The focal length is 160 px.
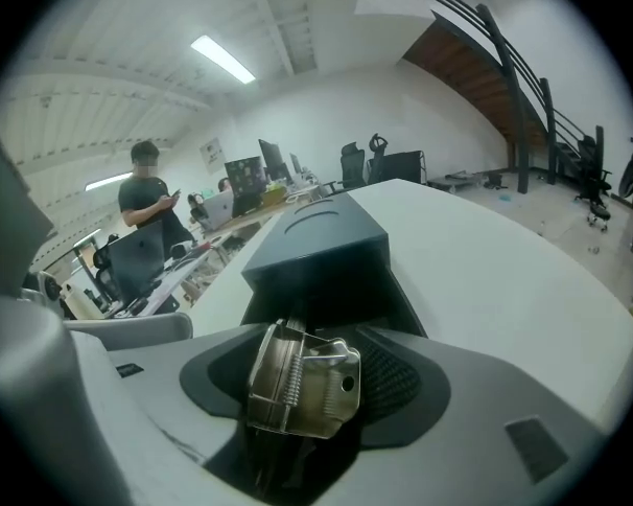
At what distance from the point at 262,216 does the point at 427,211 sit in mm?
1182

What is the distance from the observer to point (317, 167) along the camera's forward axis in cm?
304.9

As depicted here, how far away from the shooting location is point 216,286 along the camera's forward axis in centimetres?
32.3

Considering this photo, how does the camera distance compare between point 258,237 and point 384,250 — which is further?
point 258,237

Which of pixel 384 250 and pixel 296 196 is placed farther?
pixel 296 196

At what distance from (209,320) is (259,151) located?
352.0 cm

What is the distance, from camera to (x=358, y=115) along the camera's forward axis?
2.556 metres

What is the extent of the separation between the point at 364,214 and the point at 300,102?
370.5 cm

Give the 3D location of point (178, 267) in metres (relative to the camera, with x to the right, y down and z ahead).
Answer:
(-0.707, 0.078, 0.655)

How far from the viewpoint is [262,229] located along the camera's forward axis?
62.2 cm

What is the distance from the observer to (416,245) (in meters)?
0.242

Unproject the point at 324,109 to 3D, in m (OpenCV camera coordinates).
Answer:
(0.174, -2.873, 2.500)

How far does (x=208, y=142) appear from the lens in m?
2.569

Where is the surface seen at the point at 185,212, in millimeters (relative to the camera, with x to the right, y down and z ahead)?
(-3321, -999, 3246)

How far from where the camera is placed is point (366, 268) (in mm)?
150

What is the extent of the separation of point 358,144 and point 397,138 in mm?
902

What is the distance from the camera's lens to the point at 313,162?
299.6 cm

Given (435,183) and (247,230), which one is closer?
(247,230)

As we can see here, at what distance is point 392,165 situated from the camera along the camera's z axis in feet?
8.876

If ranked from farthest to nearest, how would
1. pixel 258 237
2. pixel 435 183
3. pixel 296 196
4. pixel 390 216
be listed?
1. pixel 435 183
2. pixel 296 196
3. pixel 258 237
4. pixel 390 216

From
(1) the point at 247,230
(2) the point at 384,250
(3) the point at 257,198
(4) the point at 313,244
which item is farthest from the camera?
(1) the point at 247,230

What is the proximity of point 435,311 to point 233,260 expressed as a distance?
1.516ft

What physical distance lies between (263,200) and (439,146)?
4167mm
